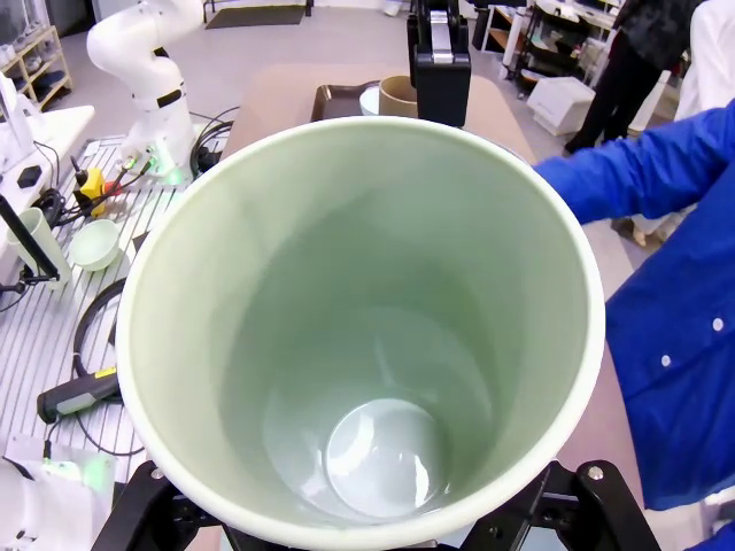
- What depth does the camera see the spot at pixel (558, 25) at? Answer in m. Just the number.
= 2.17
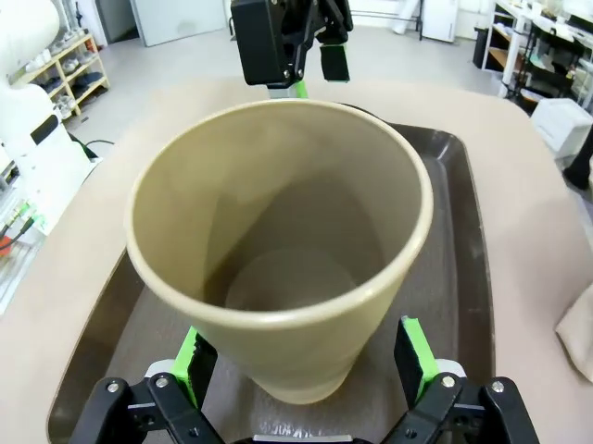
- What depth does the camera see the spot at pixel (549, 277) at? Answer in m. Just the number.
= 0.24
